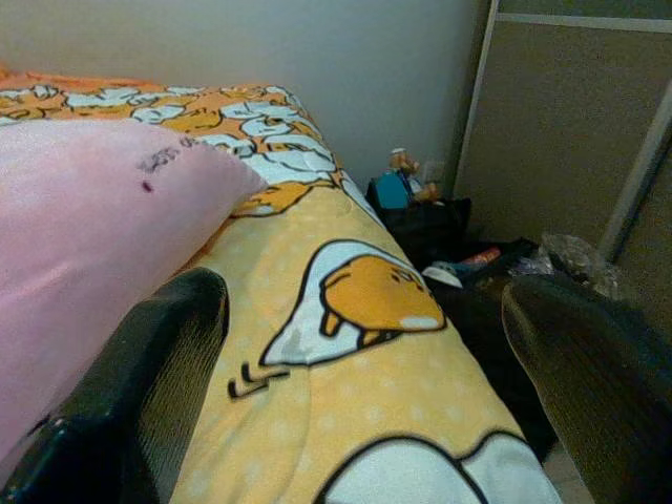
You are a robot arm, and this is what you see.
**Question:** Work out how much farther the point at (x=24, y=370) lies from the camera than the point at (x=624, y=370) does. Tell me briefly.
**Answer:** 128 millimetres more distance.

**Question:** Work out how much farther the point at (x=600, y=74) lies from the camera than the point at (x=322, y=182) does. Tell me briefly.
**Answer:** 324 millimetres more distance.

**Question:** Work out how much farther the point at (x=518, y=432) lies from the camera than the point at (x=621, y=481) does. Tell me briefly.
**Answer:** 244 millimetres more distance.

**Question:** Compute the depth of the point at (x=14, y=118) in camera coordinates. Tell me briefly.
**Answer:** It's about 850 millimetres away.

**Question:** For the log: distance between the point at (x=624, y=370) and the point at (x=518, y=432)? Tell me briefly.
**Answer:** roughly 286 millimetres

